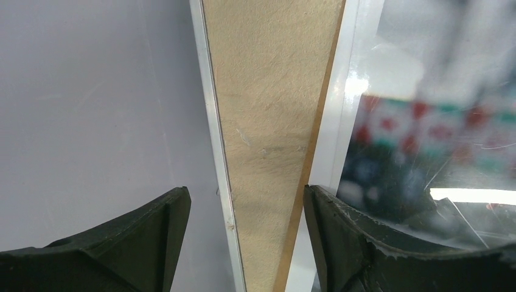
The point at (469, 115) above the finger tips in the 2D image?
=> yes
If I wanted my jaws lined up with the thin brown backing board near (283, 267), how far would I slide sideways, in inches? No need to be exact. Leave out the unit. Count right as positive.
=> +1
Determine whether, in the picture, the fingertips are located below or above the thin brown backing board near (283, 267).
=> above
